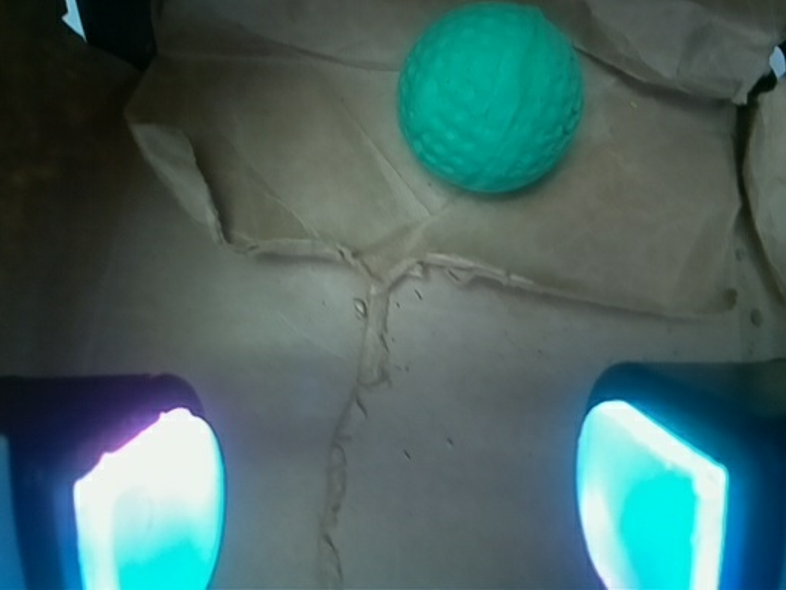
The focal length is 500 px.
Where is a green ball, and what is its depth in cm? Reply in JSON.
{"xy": [489, 95], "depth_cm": 9.5}
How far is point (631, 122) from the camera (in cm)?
12.9
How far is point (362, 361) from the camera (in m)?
0.119
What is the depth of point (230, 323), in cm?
12.2
